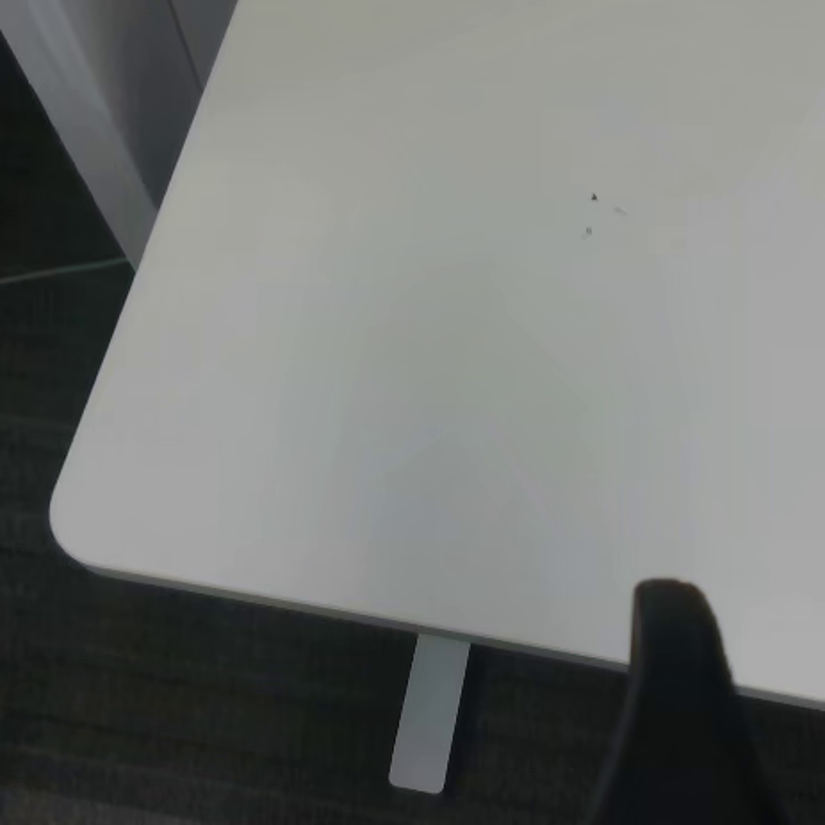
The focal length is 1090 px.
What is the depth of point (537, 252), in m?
0.552
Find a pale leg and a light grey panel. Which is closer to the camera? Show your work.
Pale leg: at (430, 708), depth ≈ 138.7 cm
Light grey panel: at (102, 97), depth ≈ 56.3 cm
Depths: 56.3 < 138.7
Answer: light grey panel
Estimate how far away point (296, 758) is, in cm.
137.4
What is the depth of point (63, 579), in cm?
147.4
